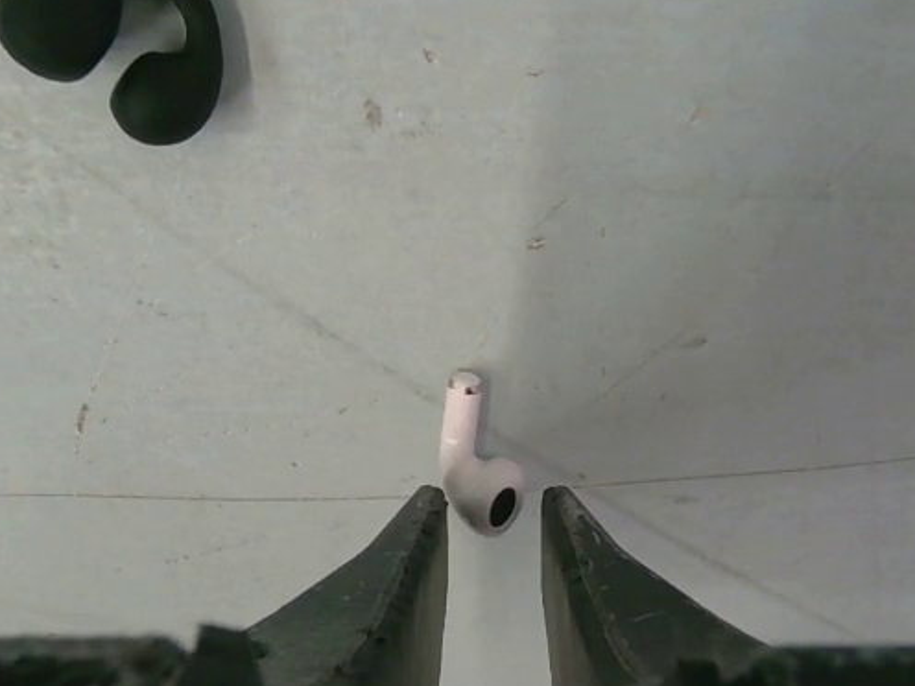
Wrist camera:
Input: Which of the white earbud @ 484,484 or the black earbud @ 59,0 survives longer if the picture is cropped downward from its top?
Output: the white earbud
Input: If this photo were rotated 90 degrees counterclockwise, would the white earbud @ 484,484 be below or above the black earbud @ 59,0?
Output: above
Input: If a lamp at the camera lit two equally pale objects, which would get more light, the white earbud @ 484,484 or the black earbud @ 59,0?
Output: the black earbud
